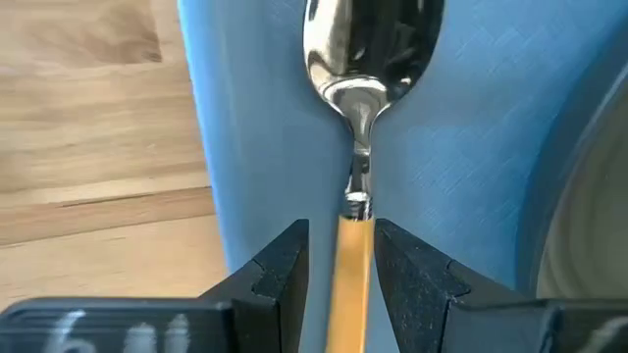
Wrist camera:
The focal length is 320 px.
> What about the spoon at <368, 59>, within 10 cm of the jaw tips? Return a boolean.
True
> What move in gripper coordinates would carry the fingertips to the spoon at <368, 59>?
Right: 0.6 cm, up: 5.7 cm, forward: 1.0 cm
